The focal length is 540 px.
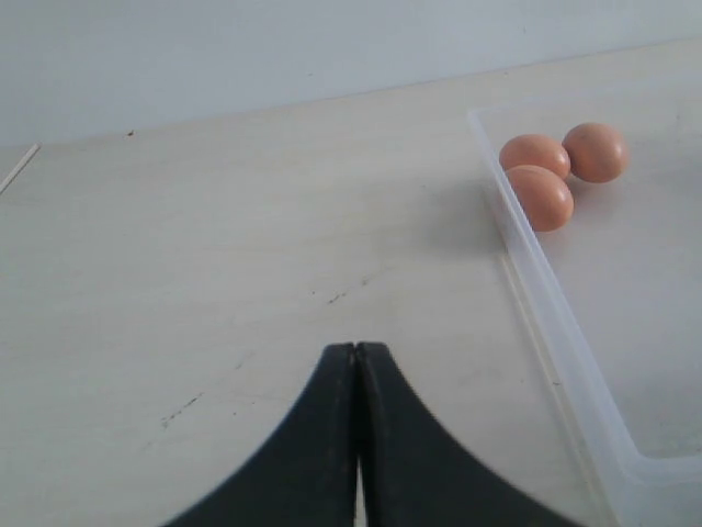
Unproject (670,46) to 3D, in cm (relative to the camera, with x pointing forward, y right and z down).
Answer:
(63.8, 37.6, -22.5)

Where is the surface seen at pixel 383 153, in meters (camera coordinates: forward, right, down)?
(0.529, 0.034, -0.084)

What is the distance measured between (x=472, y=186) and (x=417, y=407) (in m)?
0.386

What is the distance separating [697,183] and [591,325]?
176mm

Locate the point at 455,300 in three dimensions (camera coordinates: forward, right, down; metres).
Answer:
(0.351, 0.069, 0.040)

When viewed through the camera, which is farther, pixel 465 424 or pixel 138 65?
pixel 138 65

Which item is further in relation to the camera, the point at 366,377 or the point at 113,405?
the point at 113,405

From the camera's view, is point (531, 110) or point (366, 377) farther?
point (531, 110)

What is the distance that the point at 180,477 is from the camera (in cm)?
27.9

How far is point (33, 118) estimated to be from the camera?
0.658 meters

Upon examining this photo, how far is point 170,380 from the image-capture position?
0.333 meters

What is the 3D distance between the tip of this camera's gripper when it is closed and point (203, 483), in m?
0.193

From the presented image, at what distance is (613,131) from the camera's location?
0.403 metres

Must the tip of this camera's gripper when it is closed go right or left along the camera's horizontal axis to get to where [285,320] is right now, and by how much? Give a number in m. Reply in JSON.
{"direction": "left", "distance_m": 0.044}

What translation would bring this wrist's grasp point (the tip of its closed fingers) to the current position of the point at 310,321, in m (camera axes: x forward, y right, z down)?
(0.236, -0.027, 0.022)

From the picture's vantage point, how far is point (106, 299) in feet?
1.330

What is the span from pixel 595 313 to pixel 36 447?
0.332 meters

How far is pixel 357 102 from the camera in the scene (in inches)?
25.20

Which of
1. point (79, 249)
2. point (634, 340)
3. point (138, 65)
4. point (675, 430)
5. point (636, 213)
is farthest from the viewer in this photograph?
point (138, 65)

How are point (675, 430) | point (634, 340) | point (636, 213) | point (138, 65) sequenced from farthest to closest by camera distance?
point (138, 65), point (636, 213), point (634, 340), point (675, 430)

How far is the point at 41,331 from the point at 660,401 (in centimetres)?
39.3

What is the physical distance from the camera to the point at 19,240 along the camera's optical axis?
48.5 centimetres

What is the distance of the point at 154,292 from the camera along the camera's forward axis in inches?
15.88

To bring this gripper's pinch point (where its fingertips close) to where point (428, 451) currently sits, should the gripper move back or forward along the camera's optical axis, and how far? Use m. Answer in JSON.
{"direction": "back", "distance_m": 0.044}

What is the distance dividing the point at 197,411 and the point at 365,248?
16.6 cm

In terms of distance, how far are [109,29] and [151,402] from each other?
1.495 feet

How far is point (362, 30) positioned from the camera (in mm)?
618
